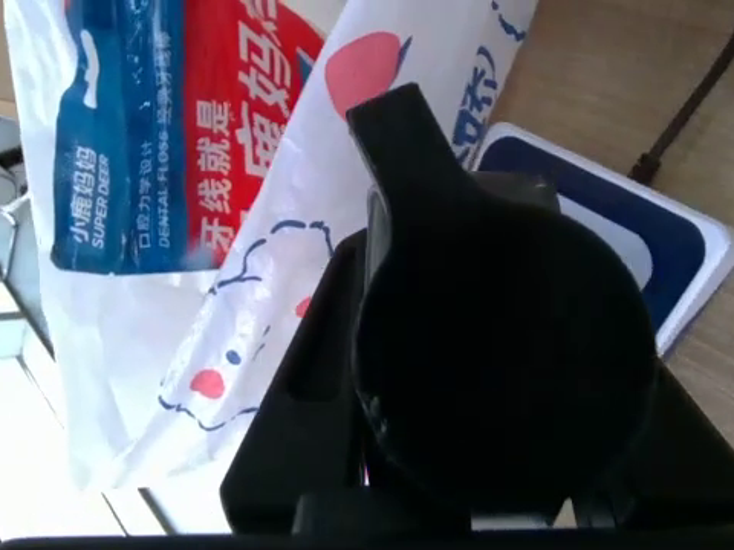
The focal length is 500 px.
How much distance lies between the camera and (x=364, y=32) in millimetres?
142

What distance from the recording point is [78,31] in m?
0.193

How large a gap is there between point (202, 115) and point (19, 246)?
3094mm

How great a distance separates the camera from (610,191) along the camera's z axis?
0.513 ft

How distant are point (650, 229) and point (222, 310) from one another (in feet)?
0.463

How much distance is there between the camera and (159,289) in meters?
0.256

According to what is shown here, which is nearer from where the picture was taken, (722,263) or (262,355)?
(722,263)

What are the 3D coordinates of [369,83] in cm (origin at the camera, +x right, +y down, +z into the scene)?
(0.1, -5.7, 14.8)

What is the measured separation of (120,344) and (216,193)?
0.327ft

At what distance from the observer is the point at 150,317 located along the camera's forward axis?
255 mm

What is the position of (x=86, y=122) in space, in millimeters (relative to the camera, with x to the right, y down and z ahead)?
(-103, -56, 192)

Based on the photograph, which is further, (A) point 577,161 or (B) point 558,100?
(B) point 558,100

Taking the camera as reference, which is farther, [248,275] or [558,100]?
[558,100]

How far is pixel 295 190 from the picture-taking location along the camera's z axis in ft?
0.511

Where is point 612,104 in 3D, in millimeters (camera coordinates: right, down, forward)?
(110, -77, 215)

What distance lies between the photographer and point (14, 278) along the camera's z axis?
2.754 meters

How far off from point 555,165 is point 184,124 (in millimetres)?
142

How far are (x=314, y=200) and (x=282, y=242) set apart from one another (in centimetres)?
1.7

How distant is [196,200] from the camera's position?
0.204m

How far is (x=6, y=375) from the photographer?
2.438m

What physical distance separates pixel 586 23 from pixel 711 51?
0.057 meters
